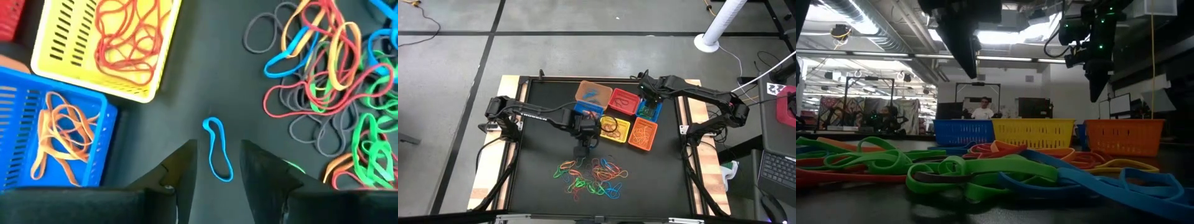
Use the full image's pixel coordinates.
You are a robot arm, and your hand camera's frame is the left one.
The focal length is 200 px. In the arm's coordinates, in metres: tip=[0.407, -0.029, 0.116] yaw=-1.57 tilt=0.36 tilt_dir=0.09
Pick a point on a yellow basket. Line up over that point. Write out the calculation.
Yellow basket: at (81, 46)
Spot straight below the gripper: (213, 132)
Gap right in the picture ≈ -0.145 m
Gap up in the picture ≈ 0.096 m
Picture right, in the arm's axes = (cos(yaw), sin(yaw)) = (cos(-1.57), sin(-1.57)) = (0.001, -1.000)
Picture up, in the arm's axes = (-sin(yaw), cos(yaw)) = (1.000, 0.001)
Move = gap right × picture right + gap up × picture up = -0.145 × (0.001, -1.000) + 0.096 × (1.000, 0.001) = (0.096, 0.145) m
New position = tip + move = (0.407, -0.029) + (0.096, 0.145) = (0.503, 0.116) m
Distance to move = √(0.096² + 0.145²) = 0.174 m
Already lined up (within 0.02 m)? 0.174 ≥ 0.02, so no
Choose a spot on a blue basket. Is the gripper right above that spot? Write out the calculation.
Blue basket: at (18, 118)
Spot straight below the gripper: (213, 132)
Gap right in the picture ≈ -0.208 m
Gap up in the picture ≈ 0.017 m
Picture right, in the arm's axes = (cos(yaw), sin(yaw)) = (cos(-1.57), sin(-1.57)) = (0.001, -1.000)
Picture up, in the arm's axes = (-sin(yaw), cos(yaw)) = (1.000, 0.001)
Move = gap right × picture right + gap up × picture up = -0.208 × (0.001, -1.000) + 0.017 × (1.000, 0.001) = (0.017, 0.208) m
New position = tip + move = (0.407, -0.029) + (0.017, 0.208) = (0.424, 0.179) m
Distance to move = √(0.017² + 0.208²) = 0.209 m
Lined up (within 0.02 m)? 0.209 ≥ 0.02, so no
